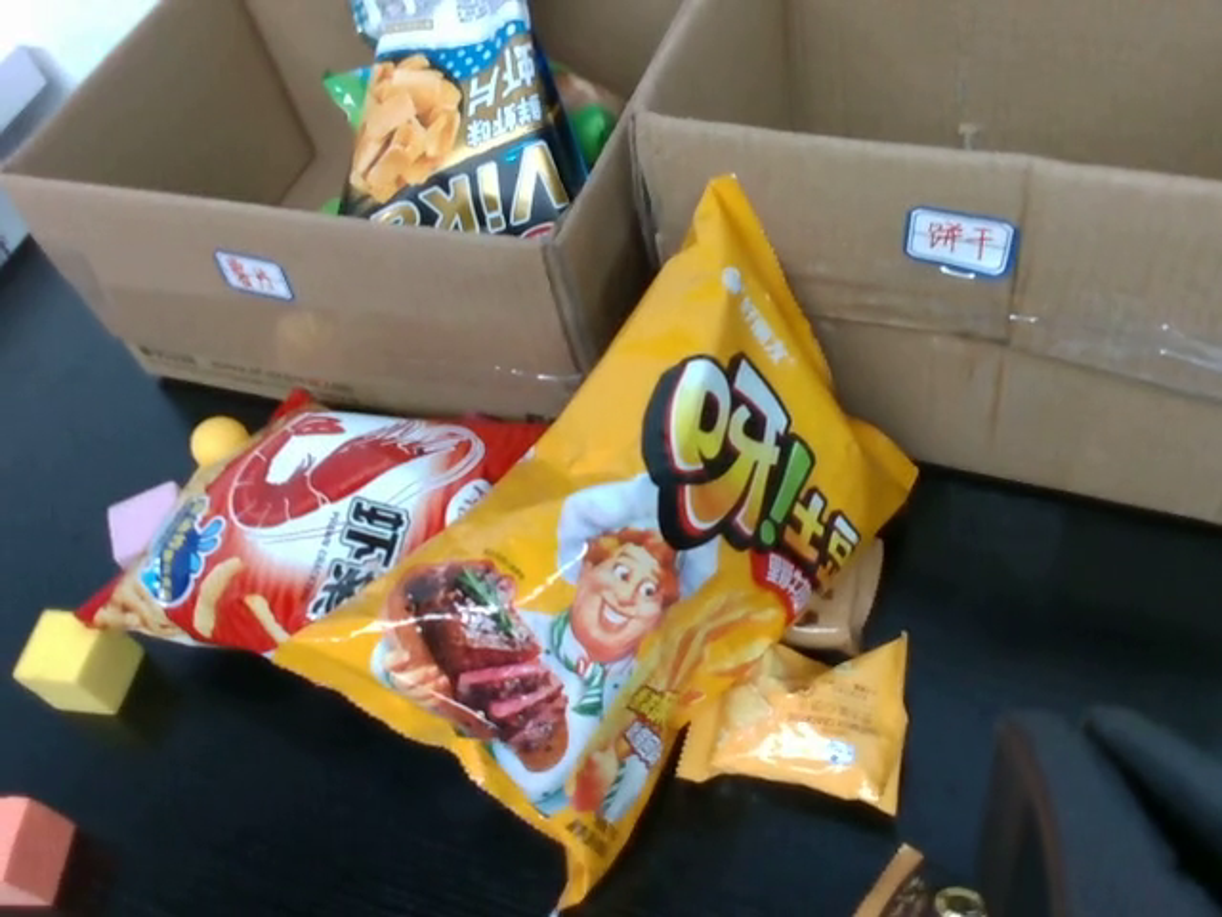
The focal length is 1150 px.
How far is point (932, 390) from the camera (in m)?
0.510
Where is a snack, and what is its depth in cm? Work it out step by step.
Position in the image: (461, 125)
Edge pixels: (364, 108), (568, 121)
Span in pixels = √((568 - 364)² + (121 - 108)²) = 204 px
Physical span ≈ 10.4 cm
Depth = focal length · physical span / span in pixels = 1150 · 10.4 / 204 = 58.6 cm
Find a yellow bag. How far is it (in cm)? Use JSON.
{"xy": [650, 554], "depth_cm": 41.8}
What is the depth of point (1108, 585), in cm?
50.8
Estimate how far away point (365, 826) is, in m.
0.509
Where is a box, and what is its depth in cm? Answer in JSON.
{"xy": [403, 325], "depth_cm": 54.6}
